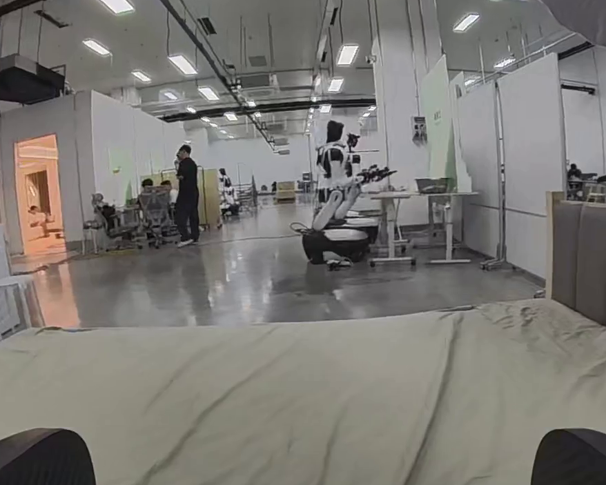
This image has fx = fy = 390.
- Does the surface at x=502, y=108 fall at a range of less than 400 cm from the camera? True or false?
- true
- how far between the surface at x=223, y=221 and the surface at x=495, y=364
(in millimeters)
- 7399 mm
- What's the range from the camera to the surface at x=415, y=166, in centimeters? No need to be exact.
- 616 cm
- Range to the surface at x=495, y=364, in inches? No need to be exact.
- 32 in
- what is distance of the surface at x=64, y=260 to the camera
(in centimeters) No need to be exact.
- 595 cm
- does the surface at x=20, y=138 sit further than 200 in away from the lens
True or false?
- true
